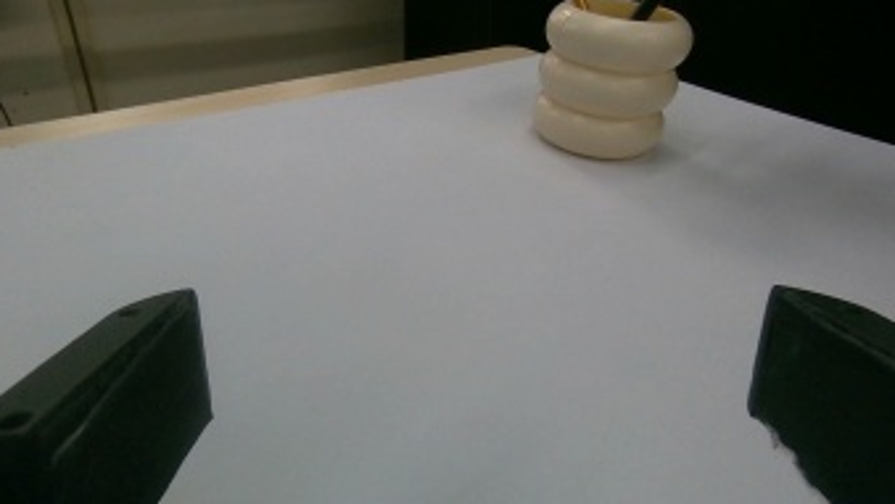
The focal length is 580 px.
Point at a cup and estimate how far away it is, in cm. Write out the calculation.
Pixel: (611, 59)
Endpoints: (539, 67), (675, 89)
Span in the image = √((675 − 539)² + (89 − 67)²) = 138 px
Real span ≈ 9.8 cm
Distance = focal length × real span ÷ span in the image = 580 × 9.8 ÷ 138 = 41.2 cm
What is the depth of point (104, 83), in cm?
139.1
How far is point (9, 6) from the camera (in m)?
1.195
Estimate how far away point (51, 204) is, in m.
0.326
